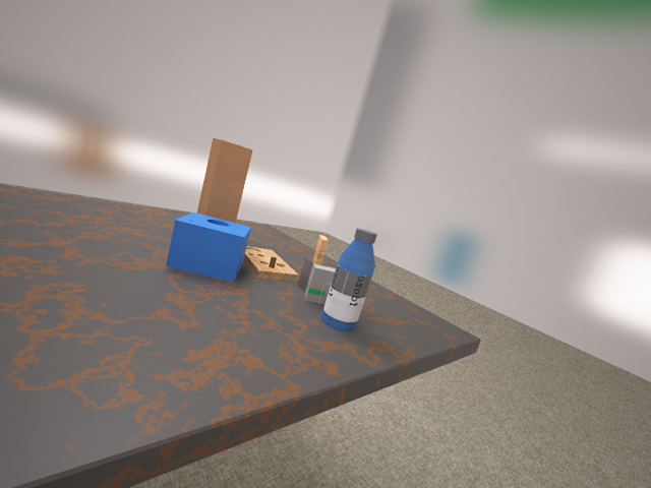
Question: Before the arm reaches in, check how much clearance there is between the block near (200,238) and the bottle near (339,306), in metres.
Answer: 0.153 m

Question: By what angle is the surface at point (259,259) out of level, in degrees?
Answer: 1°

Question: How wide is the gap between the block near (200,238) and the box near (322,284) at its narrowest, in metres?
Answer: 0.117 m

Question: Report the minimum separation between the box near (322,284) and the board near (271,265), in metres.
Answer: 0.064 m

